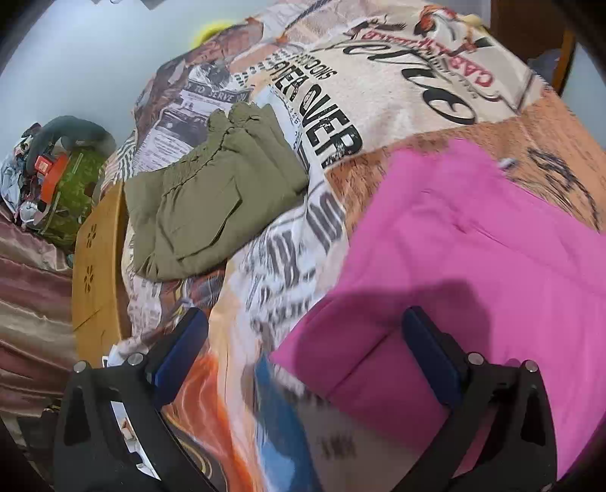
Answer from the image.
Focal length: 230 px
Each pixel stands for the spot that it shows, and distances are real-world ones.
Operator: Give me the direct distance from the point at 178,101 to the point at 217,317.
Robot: The point at 178,101 and the point at 217,317 sit about 44.8 cm from each other.
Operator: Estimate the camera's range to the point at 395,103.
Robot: From the lens, the point at 395,103 is about 17.4 cm away.
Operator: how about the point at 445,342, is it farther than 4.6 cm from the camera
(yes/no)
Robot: Yes.
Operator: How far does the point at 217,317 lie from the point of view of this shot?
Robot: The range from the camera to the point at 217,317 is 23.3 cm.
